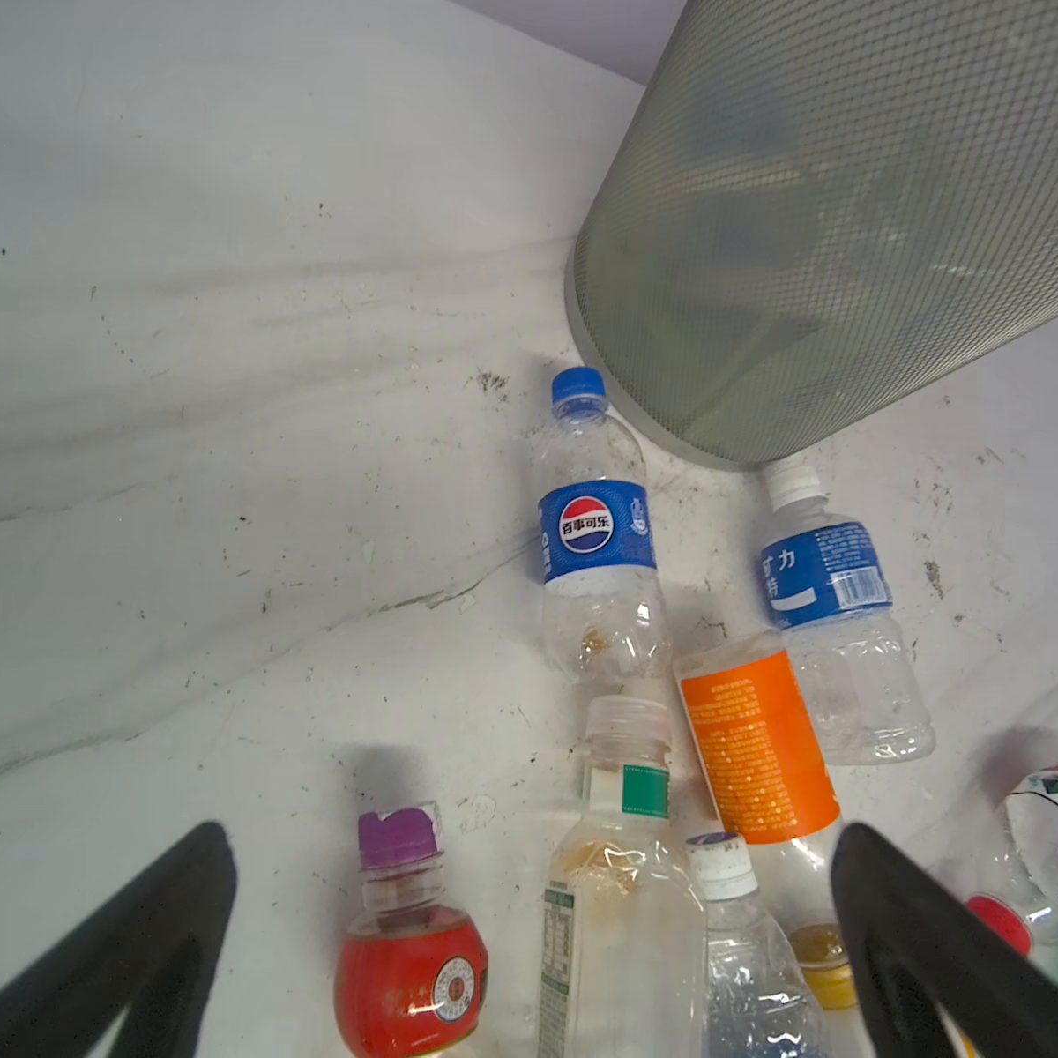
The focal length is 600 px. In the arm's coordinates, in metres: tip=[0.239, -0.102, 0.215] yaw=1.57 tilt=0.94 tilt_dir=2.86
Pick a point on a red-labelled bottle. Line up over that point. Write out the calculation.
Red-labelled bottle: pixel (415, 960)
Going straight down, the gripper lands at: (382, 833)
Gap right in the image ≈ 0.013 m
Gap up in the image ≈ -0.038 m
Image right, in the arm's axes = (cos(yaw), sin(yaw)) = (cos(1.57), sin(1.57)) = (0.001, 1.000)
Image up, in the arm's axes = (-sin(yaw), cos(yaw)) = (-1.000, 0.001)
Move = gap right × image right + gap up × image up = 0.013 × (0.001, 1.000) + (-0.038) × (-1.000, 0.001) = (0.038, 0.013) m
New position = tip + move = (0.239, -0.102) + (0.038, 0.013) = (0.277, -0.089) m
Distance to move = √(0.038² + 0.013²) = 0.040 m
Lined up already (within 0.02 m)? 0.040 ≥ 0.02, so no
